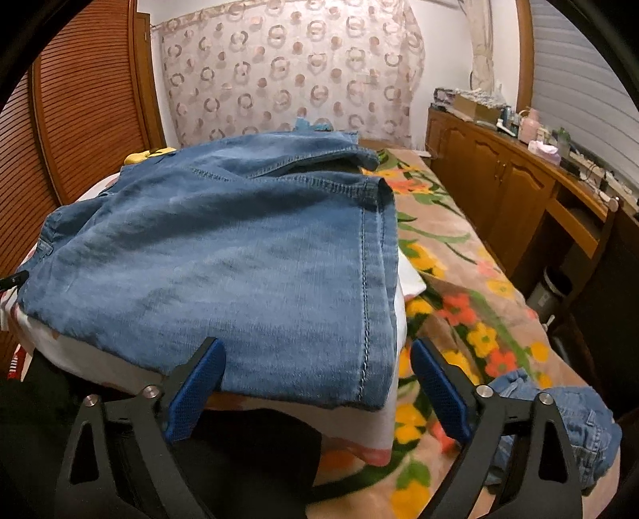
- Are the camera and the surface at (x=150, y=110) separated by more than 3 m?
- no
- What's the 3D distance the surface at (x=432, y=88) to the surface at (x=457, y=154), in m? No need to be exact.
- 0.7 m or so.
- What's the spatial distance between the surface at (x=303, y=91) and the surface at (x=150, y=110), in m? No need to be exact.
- They're about 1.3 m apart.
